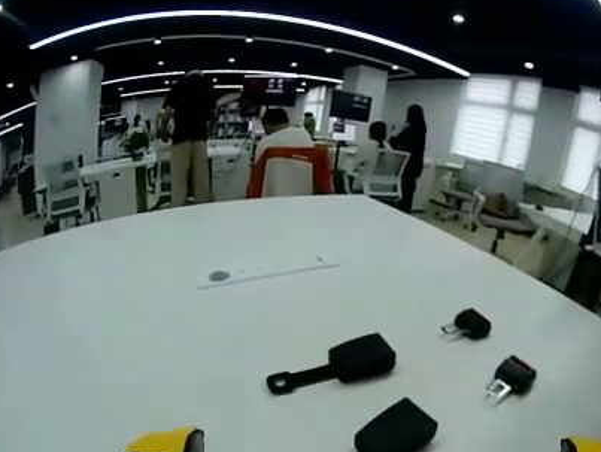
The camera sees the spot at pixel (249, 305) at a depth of 48.6 cm.
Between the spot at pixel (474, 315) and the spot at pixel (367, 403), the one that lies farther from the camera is the spot at pixel (474, 315).
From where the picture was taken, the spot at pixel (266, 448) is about 24.3 cm away.
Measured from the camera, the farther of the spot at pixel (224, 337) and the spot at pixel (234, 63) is the spot at pixel (234, 63).
